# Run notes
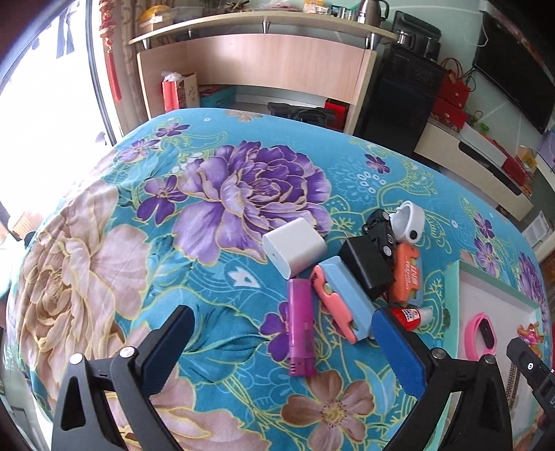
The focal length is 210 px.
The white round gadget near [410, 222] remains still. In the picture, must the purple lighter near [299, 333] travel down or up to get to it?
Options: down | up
up
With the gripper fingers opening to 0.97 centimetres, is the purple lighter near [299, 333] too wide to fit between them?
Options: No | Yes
Yes
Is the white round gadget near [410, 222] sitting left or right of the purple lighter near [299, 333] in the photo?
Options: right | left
right
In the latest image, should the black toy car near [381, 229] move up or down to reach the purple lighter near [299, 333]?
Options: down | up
down
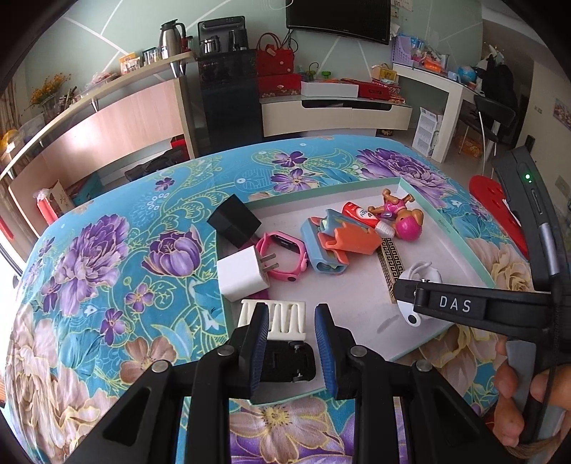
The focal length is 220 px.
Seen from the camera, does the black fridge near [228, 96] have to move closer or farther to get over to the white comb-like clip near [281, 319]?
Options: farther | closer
closer
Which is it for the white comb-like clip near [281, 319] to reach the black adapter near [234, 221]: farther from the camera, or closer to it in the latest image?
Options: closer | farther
farther
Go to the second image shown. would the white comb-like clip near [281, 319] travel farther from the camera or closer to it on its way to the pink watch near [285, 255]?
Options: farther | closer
farther
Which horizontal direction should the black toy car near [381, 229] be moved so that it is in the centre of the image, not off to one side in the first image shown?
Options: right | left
left
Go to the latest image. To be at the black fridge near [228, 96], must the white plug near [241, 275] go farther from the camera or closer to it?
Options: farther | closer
farther
